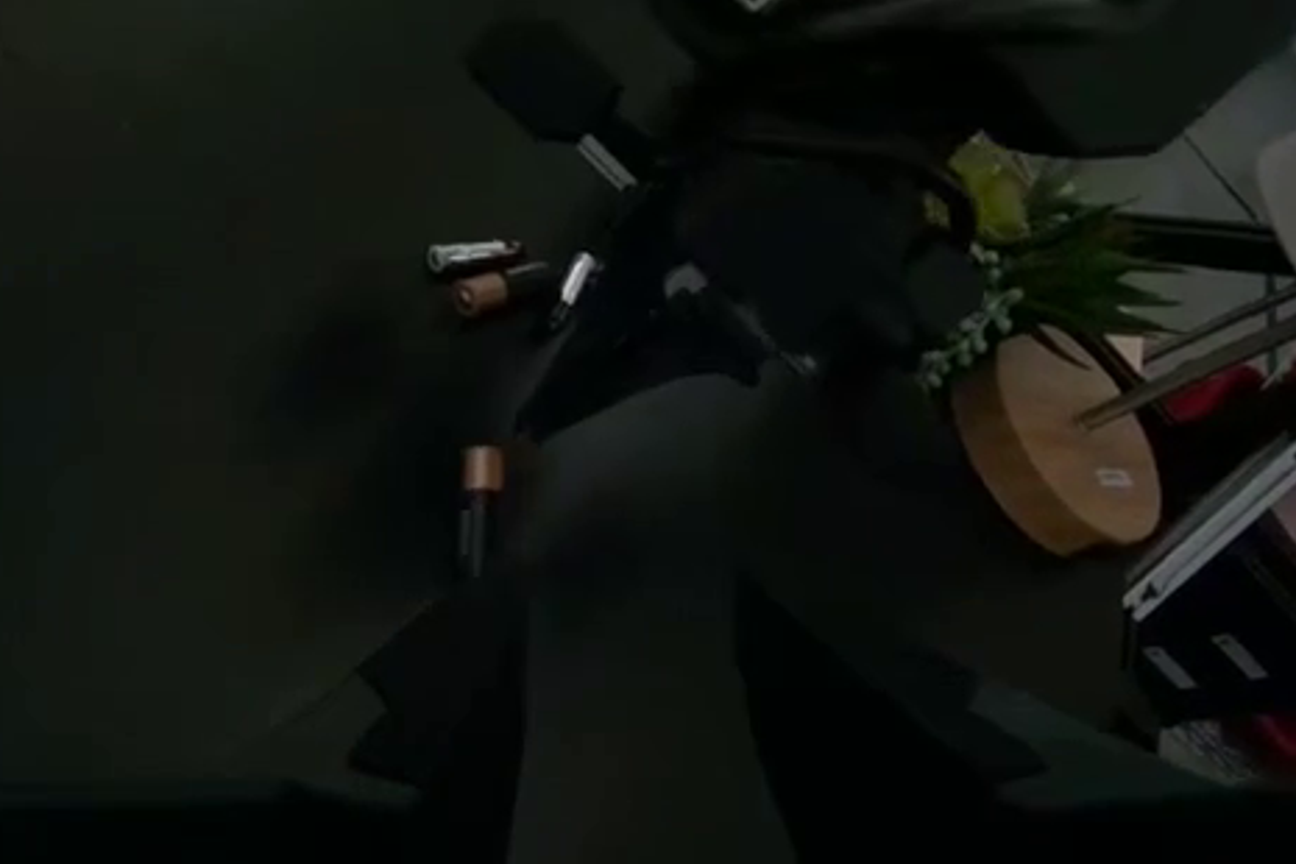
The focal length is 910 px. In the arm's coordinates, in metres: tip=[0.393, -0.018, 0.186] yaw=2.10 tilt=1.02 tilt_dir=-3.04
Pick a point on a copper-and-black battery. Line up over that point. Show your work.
Copper-and-black battery: pixel (486, 464)
Going straight down, the gripper lands at: (202, 803)
Gap right in the image ≈ 0.072 m
Gap up in the image ≈ 0.118 m
Image right, in the arm's axes = (cos(yaw), sin(yaw)) = (cos(2.10), sin(2.10)) = (-0.505, 0.863)
Image up, in the arm's axes = (-sin(yaw), cos(yaw)) = (-0.863, -0.505)
Move = gap right · image right + gap up · image up = 0.072 · (-0.505, 0.863) + 0.118 · (-0.863, -0.505) = (-0.138, 0.003) m
New position = tip + move = (0.393, -0.018) + (-0.138, 0.003) = (0.255, -0.015) m
Length of the move = √((-0.138)² + 0.003²) = 0.138 m
Already lined up (within 0.02 m)? 0.138 ≥ 0.02, so no
